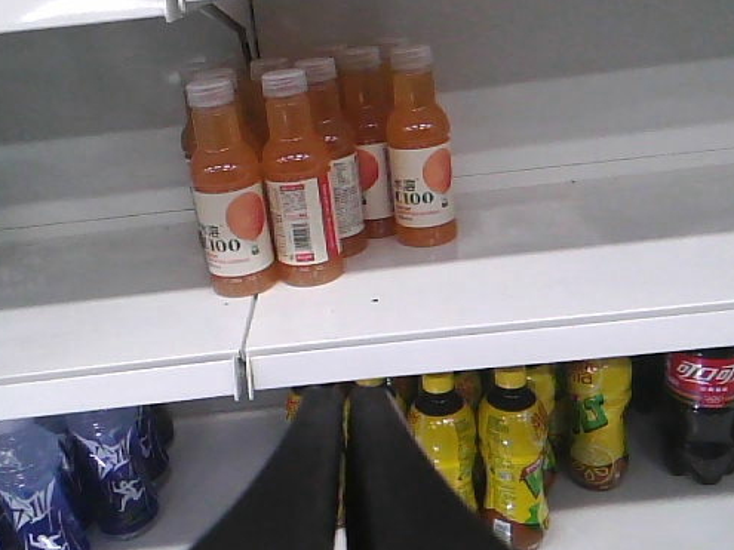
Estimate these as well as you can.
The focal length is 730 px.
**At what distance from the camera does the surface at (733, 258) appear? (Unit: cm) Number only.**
65.9

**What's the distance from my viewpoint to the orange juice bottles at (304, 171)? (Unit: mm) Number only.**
653

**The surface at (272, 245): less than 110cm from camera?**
Yes.

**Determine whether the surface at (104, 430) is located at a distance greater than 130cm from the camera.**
No.

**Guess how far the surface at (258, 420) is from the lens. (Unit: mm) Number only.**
1015

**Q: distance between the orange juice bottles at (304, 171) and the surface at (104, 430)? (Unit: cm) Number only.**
37.0

